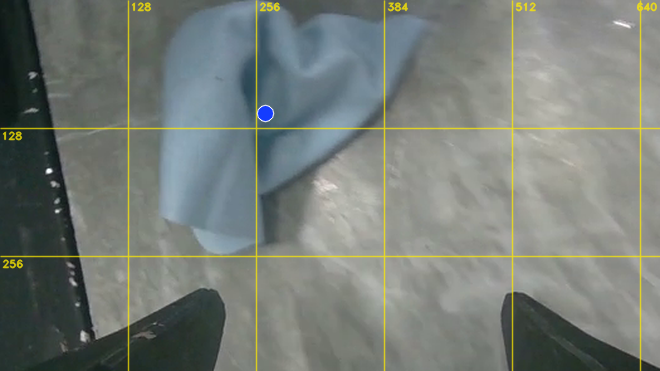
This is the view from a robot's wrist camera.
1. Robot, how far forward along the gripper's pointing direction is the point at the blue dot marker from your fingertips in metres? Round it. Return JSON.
{"value_m": 0.06}
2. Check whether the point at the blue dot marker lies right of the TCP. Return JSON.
{"value": false}
